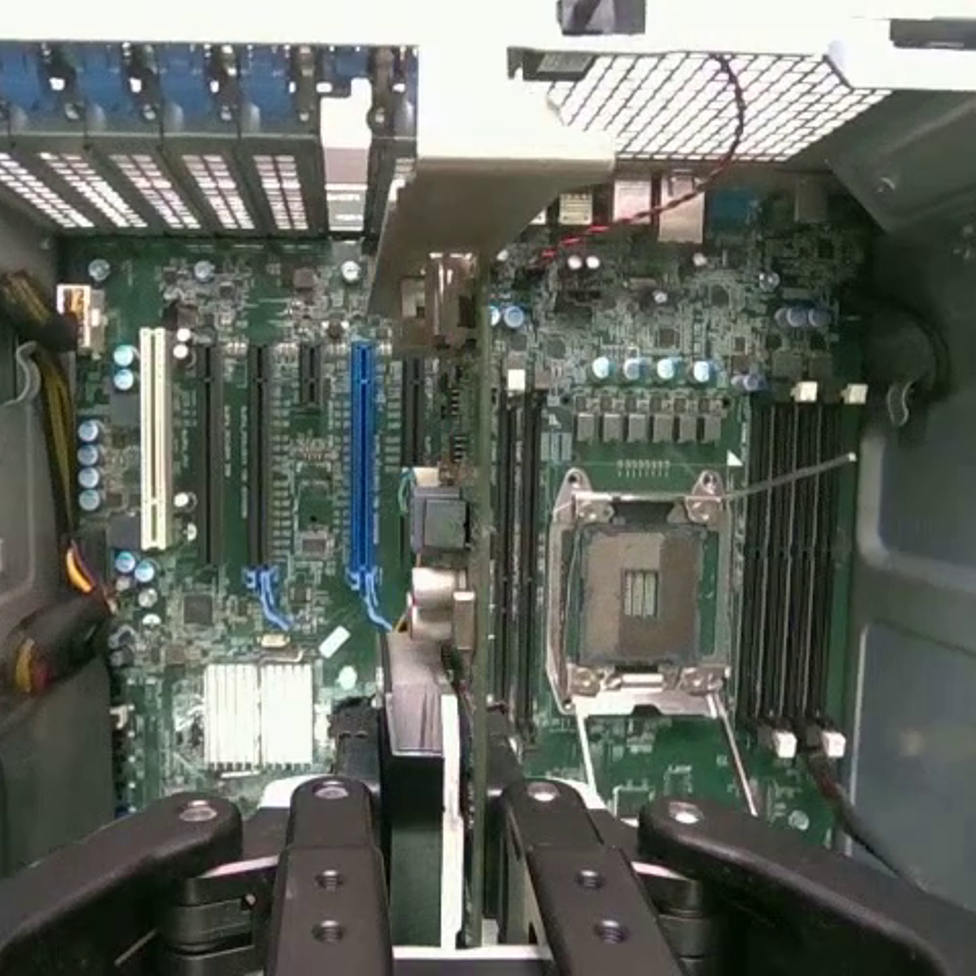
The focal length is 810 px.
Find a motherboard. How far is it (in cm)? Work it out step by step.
Location: (282, 470)
Endpoints: (81, 507), (851, 517)
Apparent size = sqrt((851 - 81)^2 + (517 - 507)^2) = 770 px
Real size ≈ 31.7 cm
Distance from the camera = focal length * real size / apparent size = 810 * 31.7 / 770 = 33.3 cm
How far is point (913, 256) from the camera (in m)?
0.299
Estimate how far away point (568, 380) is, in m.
0.328
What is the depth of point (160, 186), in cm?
25.6
